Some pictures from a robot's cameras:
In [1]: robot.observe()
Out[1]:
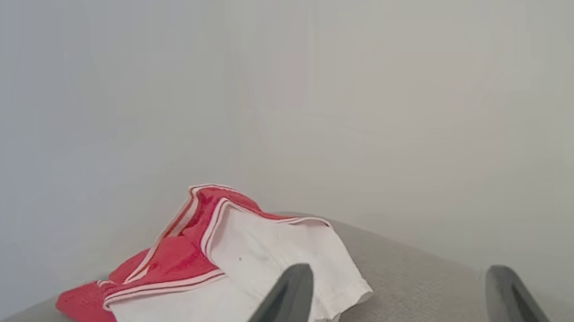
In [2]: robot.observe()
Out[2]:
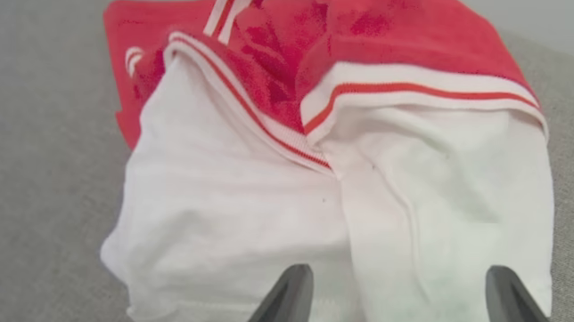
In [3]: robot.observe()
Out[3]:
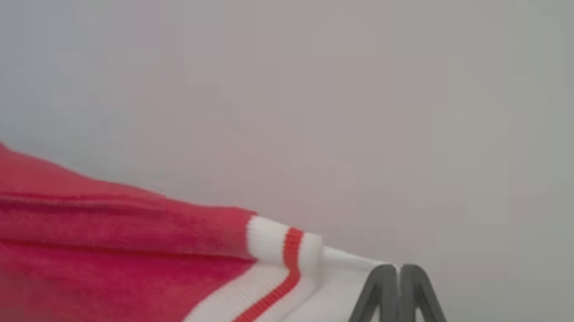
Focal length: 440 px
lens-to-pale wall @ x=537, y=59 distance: 26.4 cm
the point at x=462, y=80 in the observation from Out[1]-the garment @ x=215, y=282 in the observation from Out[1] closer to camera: The garment @ x=215, y=282 in the observation from Out[1]
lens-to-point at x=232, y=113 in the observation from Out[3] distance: 44.3 cm
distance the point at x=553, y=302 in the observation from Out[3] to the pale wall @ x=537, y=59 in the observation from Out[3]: 21.3 cm
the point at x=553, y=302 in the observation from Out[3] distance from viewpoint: 33.3 cm
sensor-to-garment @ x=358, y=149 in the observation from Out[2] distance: 17.2 cm
